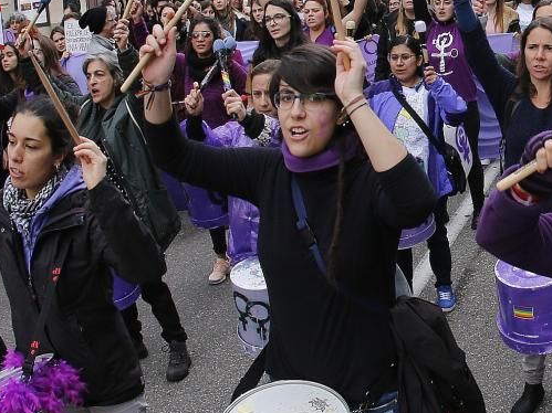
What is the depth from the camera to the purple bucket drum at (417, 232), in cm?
612.9
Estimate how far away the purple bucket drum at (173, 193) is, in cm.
774.2
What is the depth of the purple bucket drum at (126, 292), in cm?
546.5
